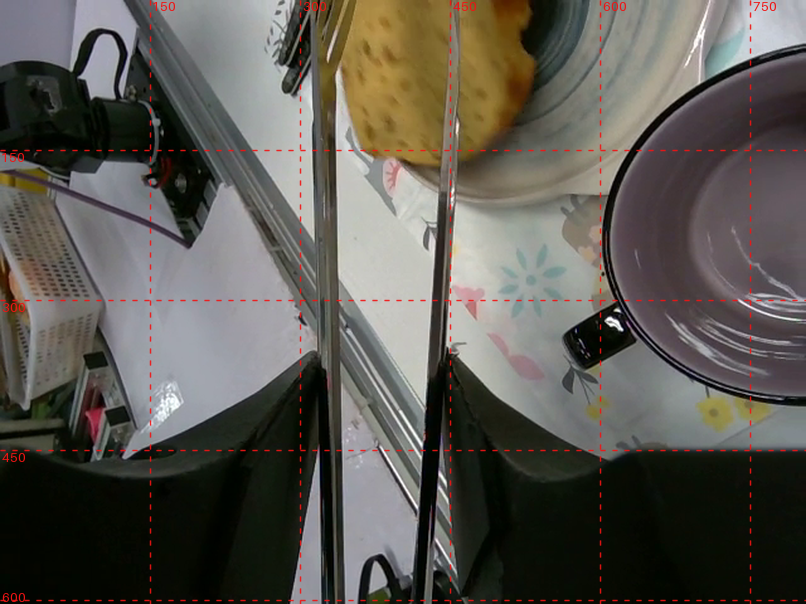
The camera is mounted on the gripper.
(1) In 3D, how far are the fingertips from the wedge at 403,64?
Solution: Looks like 5.6 in.
